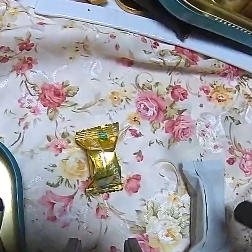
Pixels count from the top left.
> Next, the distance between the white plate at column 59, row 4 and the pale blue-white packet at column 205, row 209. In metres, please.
0.214
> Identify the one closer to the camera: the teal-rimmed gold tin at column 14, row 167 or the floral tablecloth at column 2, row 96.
teal-rimmed gold tin
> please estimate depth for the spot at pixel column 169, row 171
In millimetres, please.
250
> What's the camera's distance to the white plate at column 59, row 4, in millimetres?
253
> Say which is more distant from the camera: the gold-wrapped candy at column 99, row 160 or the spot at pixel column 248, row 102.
spot at pixel column 248, row 102
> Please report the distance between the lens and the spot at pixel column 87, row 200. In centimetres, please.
22.9
